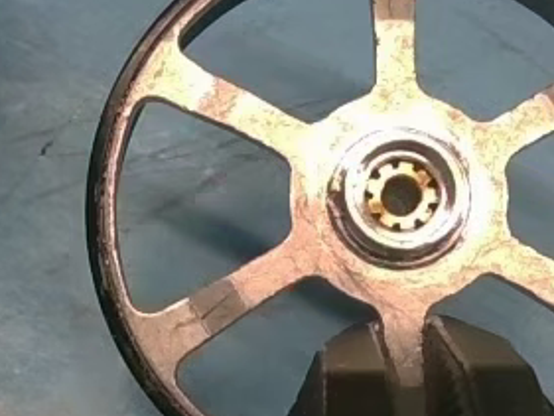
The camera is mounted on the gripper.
How far into the scene is the point at (18, 344), counting from the camera? Answer in mm.
=> 130 mm.
Which is nearest the camera out of the point at (8, 146) and the point at (379, 365)?
=> The point at (379, 365).
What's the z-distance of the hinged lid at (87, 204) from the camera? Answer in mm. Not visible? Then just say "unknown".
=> unknown
How far away from the viewer does the spoked rotor at (395, 198) sit? Answer in mm. Not visible? Then just say "unknown".
=> 101 mm.
